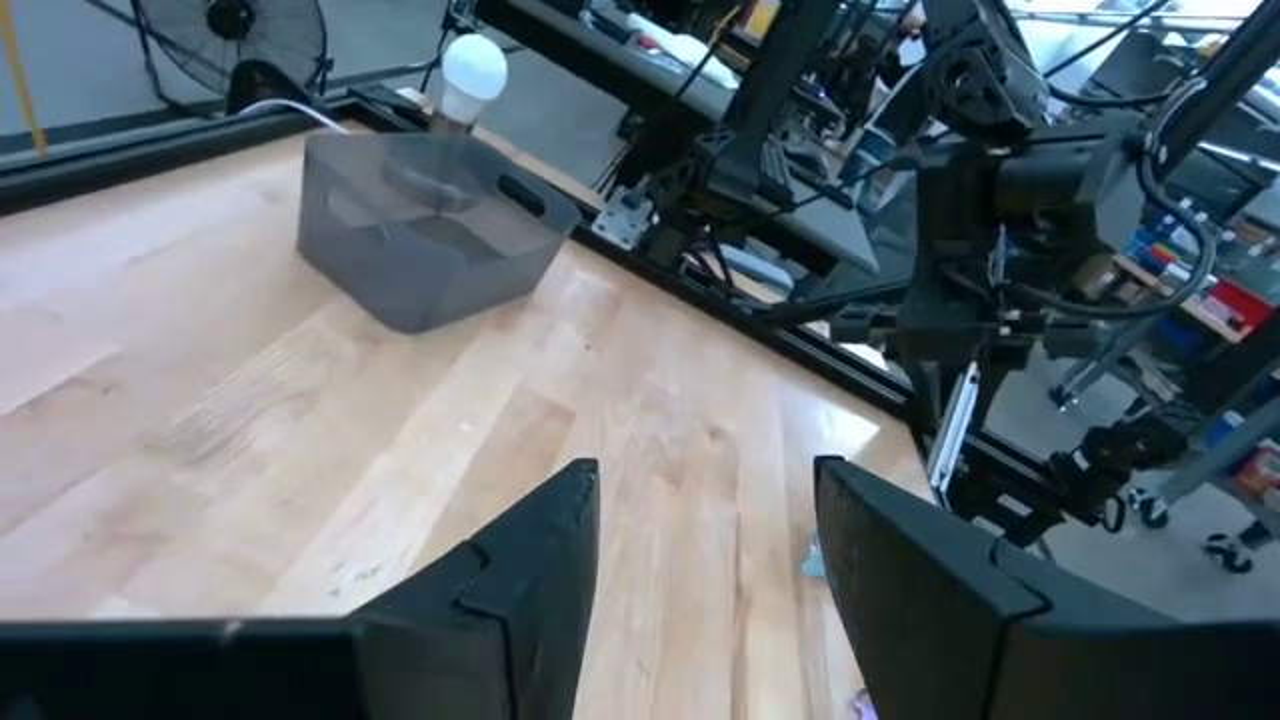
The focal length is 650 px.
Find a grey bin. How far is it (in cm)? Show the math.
Pixel: (393, 193)
Edge pixels: (299, 233), (567, 233)
Apparent size = 567 - 299 = 268 px
Physical size ≈ 20.8 cm
Depth = focal length * physical size / apparent size = 650 * 20.8 / 268 = 50.4 cm
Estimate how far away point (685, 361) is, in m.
0.628
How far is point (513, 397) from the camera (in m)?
0.461
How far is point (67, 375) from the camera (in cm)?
31.2
